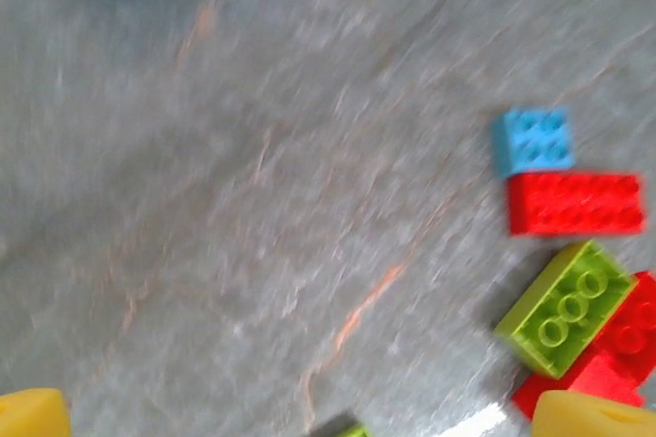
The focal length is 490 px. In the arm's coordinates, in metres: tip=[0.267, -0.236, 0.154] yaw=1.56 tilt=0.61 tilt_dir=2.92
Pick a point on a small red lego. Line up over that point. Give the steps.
Small red lego: pixel (550, 204)
Spot straight below the gripper: (259, 345)
Error right in the image ≈ 0.146 m
Error up in the image ≈ 0.068 m
Image right, in the arm's axes = (cos(yaw), sin(yaw)) = (cos(1.56), sin(1.56)) = (0.011, 1.000)
Image up, in the arm's axes = (-sin(yaw), cos(yaw)) = (-1.000, 0.011)
Move = error right × image right + error up × image up = 0.146 × (0.011, 1.000) + 0.068 × (-1.000, 0.011) = (-0.066, 0.147) m
New position = tip + move = (0.267, -0.236) + (-0.066, 0.147) = (0.201, -0.089) m
Distance to move = √((-0.066)² + 0.147²) = 0.161 m
Lined up before the move (within 0.02 m)? 0.161 ≥ 0.02, so no
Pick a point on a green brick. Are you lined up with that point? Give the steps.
Green brick: pixel (583, 287)
Spot straight below the gripper: (259, 345)
Error right in the image ≈ 0.162 m
Error up in the image ≈ 0.026 m
Image right, in the arm's axes = (cos(yaw), sin(yaw)) = (cos(1.56), sin(1.56)) = (0.011, 1.000)
Image up, in the arm's axes = (-sin(yaw), cos(yaw)) = (-1.000, 0.011)
Move = error right × image right + error up × image up = 0.162 × (0.011, 1.000) + 0.026 × (-1.000, 0.011) = (-0.024, 0.162) m
New position = tip + move = (0.267, -0.236) + (-0.024, 0.162) = (0.243, -0.074) m
Distance to move = √((-0.024)² + 0.162²) = 0.164 m
Lined up (within 0.02 m)? 0.164 ≥ 0.02, so no
